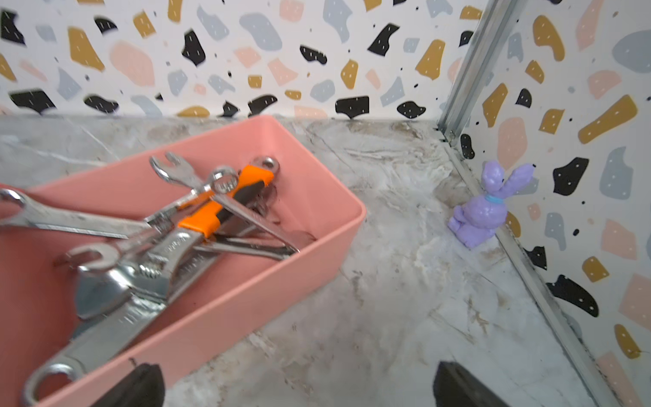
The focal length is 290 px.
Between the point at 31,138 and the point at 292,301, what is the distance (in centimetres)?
41.4

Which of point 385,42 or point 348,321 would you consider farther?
point 385,42

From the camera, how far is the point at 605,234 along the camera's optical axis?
299 mm

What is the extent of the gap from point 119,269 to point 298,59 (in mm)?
350

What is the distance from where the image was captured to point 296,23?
0.393m

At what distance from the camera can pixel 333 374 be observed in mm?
220

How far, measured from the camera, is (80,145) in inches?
14.03

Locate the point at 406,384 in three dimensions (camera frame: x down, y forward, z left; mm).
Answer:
(129, 223, -60)

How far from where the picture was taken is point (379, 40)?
16.61 inches

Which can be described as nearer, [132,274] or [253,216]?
[132,274]

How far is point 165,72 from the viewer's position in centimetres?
40.8

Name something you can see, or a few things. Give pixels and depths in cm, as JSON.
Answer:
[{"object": "purple rabbit", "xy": [482, 205], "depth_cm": 28.8}, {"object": "wrenches", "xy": [136, 269], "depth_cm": 18.7}, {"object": "storage box", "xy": [241, 309], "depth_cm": 18.6}]

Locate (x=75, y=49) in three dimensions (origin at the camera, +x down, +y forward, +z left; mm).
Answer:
(-197, 371, 344)

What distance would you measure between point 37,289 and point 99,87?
342mm

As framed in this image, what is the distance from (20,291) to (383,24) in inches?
18.13

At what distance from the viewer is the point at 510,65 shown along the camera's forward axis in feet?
1.351

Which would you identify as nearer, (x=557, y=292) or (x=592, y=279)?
(x=592, y=279)

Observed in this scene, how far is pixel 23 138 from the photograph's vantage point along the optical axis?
0.352 m
